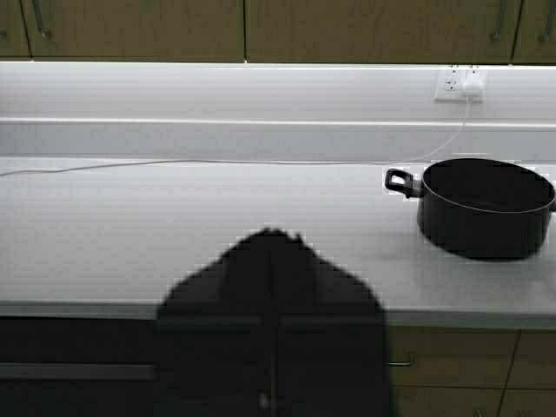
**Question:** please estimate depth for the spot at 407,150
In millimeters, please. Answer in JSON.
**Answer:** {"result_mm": 1286}

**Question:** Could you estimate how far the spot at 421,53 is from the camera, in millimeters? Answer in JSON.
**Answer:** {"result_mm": 882}

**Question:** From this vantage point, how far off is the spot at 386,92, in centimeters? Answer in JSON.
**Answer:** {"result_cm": 124.2}

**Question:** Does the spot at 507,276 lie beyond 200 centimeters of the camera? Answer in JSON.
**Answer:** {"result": false}

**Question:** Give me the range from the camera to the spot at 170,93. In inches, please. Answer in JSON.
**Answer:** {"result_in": 50.0}

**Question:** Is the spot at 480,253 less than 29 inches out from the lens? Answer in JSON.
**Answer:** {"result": false}

